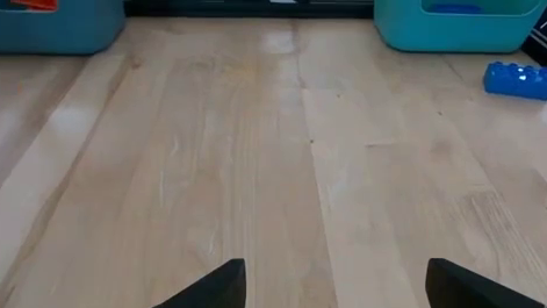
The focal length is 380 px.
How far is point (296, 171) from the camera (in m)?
0.29
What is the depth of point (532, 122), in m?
0.35
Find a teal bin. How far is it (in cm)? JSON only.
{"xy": [416, 28], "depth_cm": 42.6}
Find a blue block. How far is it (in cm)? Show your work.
Location: (513, 79)
Edge pixels: (517, 95), (522, 65)
Span in the image = √((522 - 517)² + (95 - 65)²) = 30 px
True span ≈ 3.2 cm
Depth = focal length × true span / span in the image = 380 × 3.2 / 30 = 40.5 cm
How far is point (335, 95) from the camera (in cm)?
37.6
